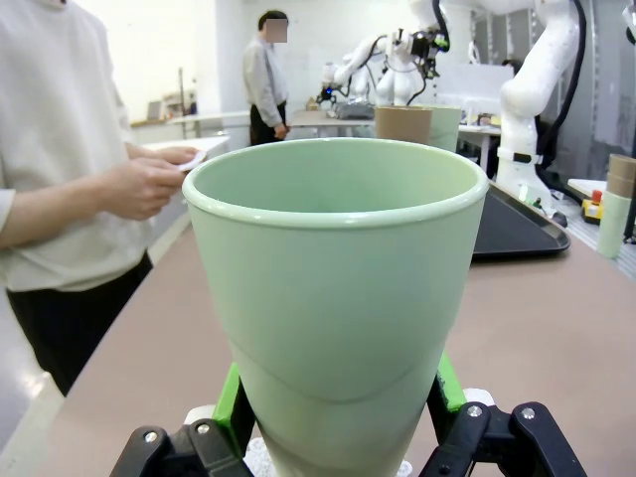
Q: What's the distance from my viewpoint to the spot at pixel (x=587, y=126)?
A: 272.3 centimetres.
Q: I want to know how far the spot at pixel (x=431, y=44) is from the camera.
A: 82.6 centimetres.
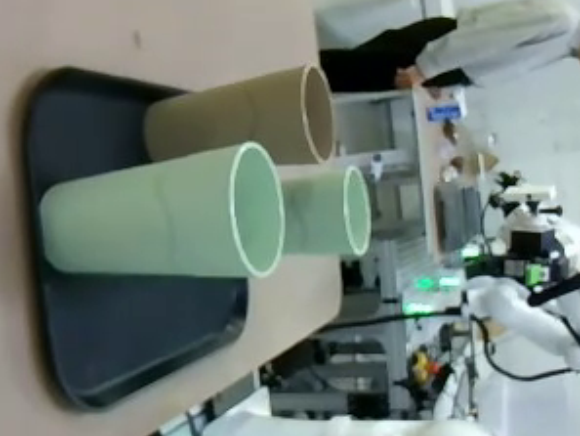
Q: What's the distance from my viewpoint to the spot at pixel (x=377, y=382)?
A: 255.0 centimetres.
Q: I want to know how far the spot at pixel (x=145, y=155) is from the camera.
A: 63.3 centimetres.
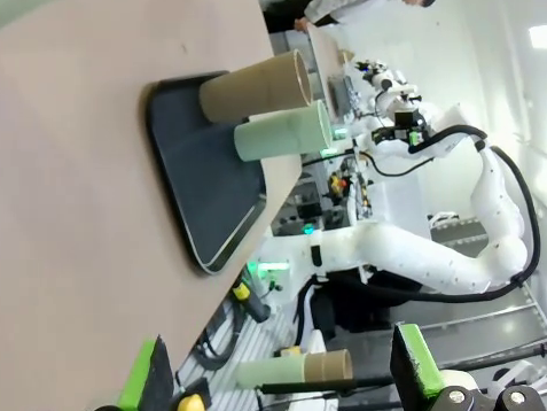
Q: What's the distance from my viewpoint to the spot at pixel (x=187, y=128)?
A: 56.0 centimetres.
Q: I want to know how far the spot at pixel (x=328, y=245) is from the camera.
A: 105.5 centimetres.
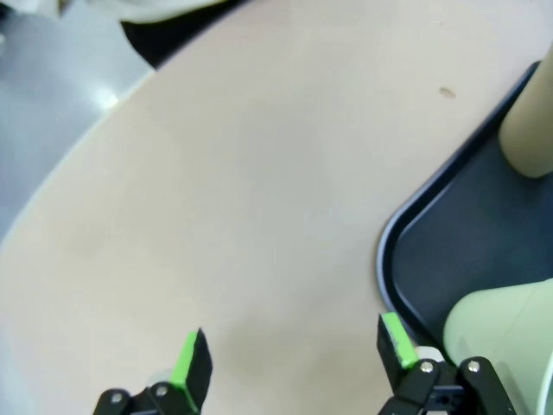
Q: What's the distance from my viewpoint to the spot at pixel (x=514, y=63)?
A: 23.8 centimetres.
Q: I want to know how far the spot at pixel (x=468, y=200) is from the camera.
A: 22.6 centimetres.
